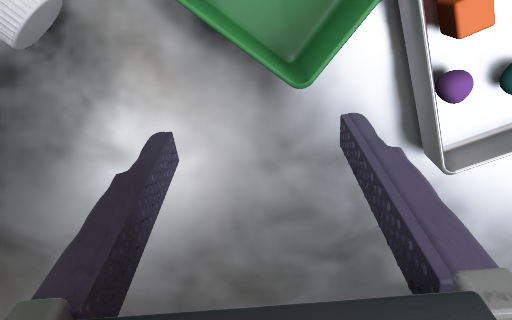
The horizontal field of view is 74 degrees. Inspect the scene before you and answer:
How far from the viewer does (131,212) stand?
11.1cm

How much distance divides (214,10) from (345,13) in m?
0.07

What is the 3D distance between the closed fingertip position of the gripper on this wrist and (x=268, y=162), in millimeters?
75

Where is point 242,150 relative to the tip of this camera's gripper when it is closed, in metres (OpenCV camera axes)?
(-0.010, 0.004, 0.067)

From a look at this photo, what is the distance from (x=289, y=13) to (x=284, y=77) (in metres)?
0.05

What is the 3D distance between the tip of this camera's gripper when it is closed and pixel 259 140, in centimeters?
6.4

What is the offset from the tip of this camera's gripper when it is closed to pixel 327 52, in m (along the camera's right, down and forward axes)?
(0.034, -0.042, -0.002)

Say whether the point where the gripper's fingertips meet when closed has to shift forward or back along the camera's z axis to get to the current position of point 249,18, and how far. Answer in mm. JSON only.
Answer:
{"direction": "forward", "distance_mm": 23}

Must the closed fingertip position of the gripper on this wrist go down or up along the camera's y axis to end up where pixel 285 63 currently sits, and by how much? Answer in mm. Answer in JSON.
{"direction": "up", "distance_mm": 46}

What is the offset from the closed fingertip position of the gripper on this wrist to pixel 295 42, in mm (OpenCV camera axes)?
(22, -58, 31)

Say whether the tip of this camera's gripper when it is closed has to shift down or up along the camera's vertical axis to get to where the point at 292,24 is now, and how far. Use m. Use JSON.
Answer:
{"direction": "up", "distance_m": 0.066}

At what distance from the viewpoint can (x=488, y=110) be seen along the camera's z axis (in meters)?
0.23

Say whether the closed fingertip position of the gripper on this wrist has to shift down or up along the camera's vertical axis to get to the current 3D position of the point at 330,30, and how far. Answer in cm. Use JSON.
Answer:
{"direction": "up", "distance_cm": 5.7}

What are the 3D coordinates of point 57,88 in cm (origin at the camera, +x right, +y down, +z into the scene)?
(-12.1, -4.4, 20.8)

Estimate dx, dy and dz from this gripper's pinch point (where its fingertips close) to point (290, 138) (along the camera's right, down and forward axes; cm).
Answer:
(2.3, -0.4, 6.5)

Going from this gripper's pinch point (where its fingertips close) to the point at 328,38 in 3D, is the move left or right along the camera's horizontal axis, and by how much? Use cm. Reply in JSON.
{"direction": "right", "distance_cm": 3.7}

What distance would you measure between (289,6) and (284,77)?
0.165 feet

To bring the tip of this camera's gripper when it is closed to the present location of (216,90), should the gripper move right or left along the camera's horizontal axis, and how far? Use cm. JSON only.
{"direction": "left", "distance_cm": 2.5}

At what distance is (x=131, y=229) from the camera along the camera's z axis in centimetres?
10.8

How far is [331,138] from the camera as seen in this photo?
0.23 meters
